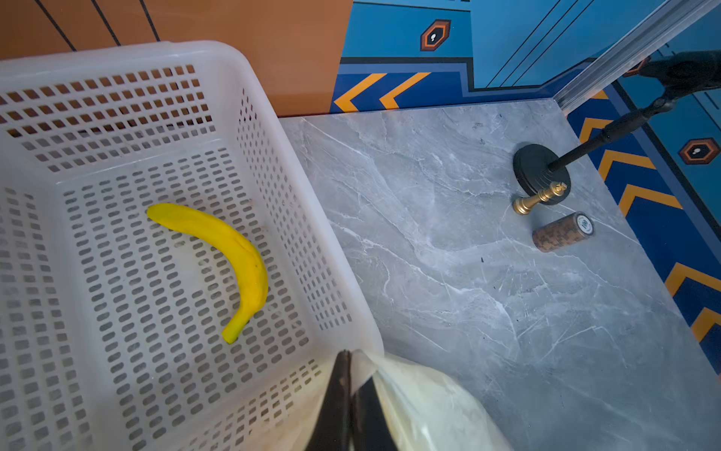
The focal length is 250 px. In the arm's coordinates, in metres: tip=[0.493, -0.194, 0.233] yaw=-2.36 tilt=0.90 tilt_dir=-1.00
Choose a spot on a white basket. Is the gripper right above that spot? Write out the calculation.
White basket: at (131, 127)
Going straight down, the gripper lands at: (304, 346)
Offset right in the picture ~ -0.205 m
Offset up in the picture ~ 0.205 m
Picture right, in the arm's axes = (cos(yaw), sin(yaw)) = (cos(-2.36), sin(-2.36)) = (-0.710, -0.704)
Picture up, in the arm's axes = (-sin(yaw), cos(yaw)) = (0.704, -0.710)
Move = offset right * picture right + offset up * picture up = -0.205 * (-0.710, -0.704) + 0.205 * (0.704, -0.710) = (0.290, -0.001) m
Target = tip + move = (0.493, -0.194) + (0.290, -0.001) = (0.783, -0.195) m
Length of the move = sqrt(0.290**2 + (-0.001)**2) = 0.290 m
Lined up (within 0.02 m)? 0.290 >= 0.02, so no
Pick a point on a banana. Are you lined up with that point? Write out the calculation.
Banana: at (183, 220)
Going straight down, the gripper lands at: (304, 346)
Offset right in the picture ~ -0.136 m
Offset up in the picture ~ 0.114 m
Picture right, in the arm's axes = (cos(yaw), sin(yaw)) = (cos(-2.36), sin(-2.36)) = (-0.710, -0.704)
Picture up, in the arm's axes = (-sin(yaw), cos(yaw)) = (0.704, -0.710)
Move = offset right * picture right + offset up * picture up = -0.136 * (-0.710, -0.704) + 0.114 * (0.704, -0.710) = (0.177, 0.015) m
Target = tip + move = (0.493, -0.194) + (0.177, 0.015) = (0.670, -0.179) m
Length of the move = sqrt(0.177**2 + 0.015**2) = 0.178 m
Lined up (within 0.02 m)? 0.178 >= 0.02, so no
